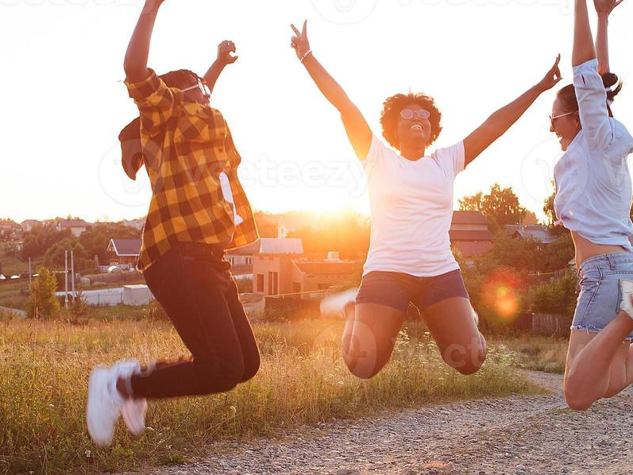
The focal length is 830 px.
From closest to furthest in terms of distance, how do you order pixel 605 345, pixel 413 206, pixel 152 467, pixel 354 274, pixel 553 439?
pixel 605 345
pixel 413 206
pixel 152 467
pixel 553 439
pixel 354 274

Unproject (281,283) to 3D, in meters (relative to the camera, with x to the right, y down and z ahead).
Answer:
(-1.47, 1.99, 36.34)

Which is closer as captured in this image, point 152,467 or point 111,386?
point 111,386

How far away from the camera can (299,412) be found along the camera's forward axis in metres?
15.1

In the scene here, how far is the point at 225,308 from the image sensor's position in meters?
4.79

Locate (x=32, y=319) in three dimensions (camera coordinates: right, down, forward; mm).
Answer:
(-8341, 2400, 25620)

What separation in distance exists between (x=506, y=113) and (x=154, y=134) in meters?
2.38

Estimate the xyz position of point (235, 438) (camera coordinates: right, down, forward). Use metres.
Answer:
(-1.26, 3.17, 13.50)

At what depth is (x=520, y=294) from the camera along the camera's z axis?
3771cm

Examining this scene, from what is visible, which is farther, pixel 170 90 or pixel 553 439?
pixel 553 439

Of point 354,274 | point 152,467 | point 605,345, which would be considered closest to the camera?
point 605,345

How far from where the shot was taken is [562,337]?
3494 cm

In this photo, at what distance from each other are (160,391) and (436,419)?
1268cm

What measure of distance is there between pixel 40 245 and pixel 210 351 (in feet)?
112

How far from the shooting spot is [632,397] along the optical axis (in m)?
22.7

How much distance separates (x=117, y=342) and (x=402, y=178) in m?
12.8

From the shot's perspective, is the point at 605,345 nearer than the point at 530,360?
Yes

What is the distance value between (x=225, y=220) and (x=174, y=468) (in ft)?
25.6

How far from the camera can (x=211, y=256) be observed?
15.8 ft

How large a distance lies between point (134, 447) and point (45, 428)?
1387mm

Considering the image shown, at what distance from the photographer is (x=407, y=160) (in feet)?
18.5

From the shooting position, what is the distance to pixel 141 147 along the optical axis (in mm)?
4801

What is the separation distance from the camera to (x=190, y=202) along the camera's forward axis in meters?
4.72
